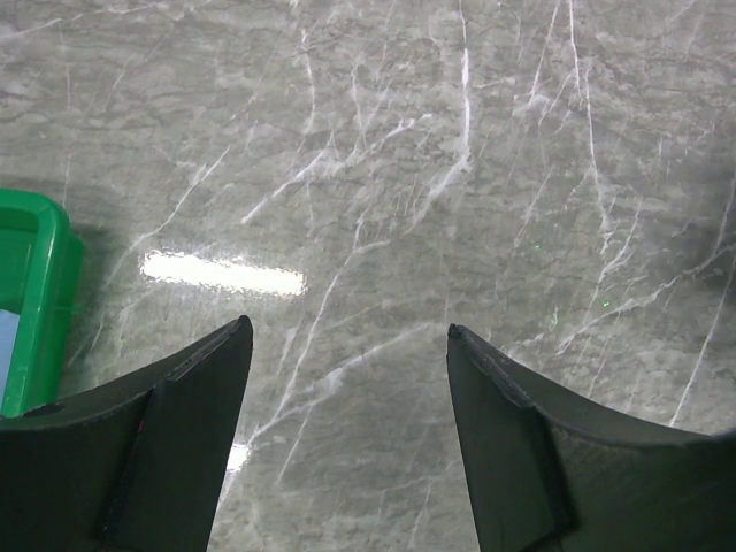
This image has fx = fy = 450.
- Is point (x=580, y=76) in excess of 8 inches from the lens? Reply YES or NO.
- YES
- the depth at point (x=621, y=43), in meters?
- Maybe 0.386 meters.
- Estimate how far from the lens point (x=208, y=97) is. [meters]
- It's 0.330 meters away.
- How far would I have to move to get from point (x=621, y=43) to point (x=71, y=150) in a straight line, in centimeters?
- approx 44.9 centimeters
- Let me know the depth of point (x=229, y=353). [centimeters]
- That's 12.7 centimeters.
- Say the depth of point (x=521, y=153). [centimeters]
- About 36.1 centimeters.
